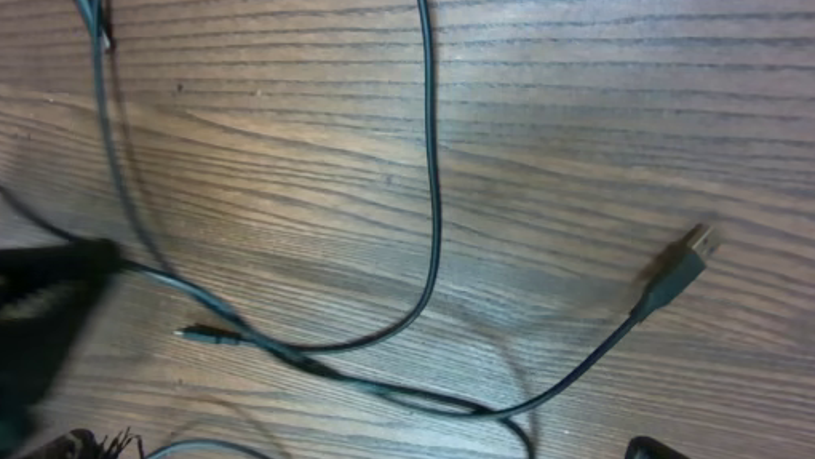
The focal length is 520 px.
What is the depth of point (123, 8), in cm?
26.6
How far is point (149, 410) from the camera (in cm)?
36.5
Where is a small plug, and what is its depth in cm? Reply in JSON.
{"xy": [683, 259], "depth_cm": 22.7}
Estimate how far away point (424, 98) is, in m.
0.238
